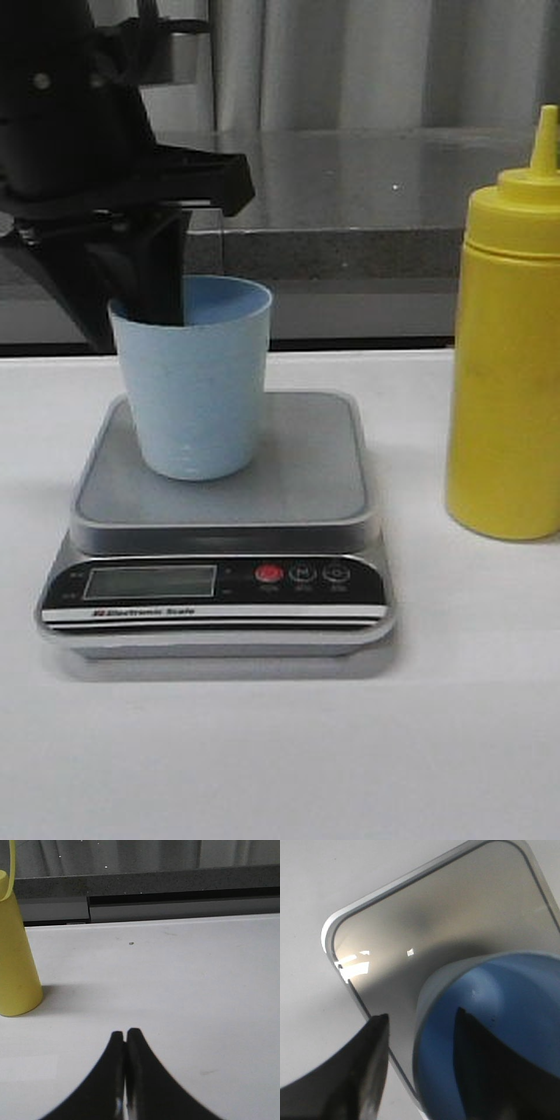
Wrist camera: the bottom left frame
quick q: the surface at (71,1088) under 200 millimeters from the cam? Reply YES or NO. NO
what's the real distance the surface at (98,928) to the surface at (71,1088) 346 millimeters
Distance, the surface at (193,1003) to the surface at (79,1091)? 304 millimeters
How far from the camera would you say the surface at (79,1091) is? 72 millimeters
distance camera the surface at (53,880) 509 millimeters
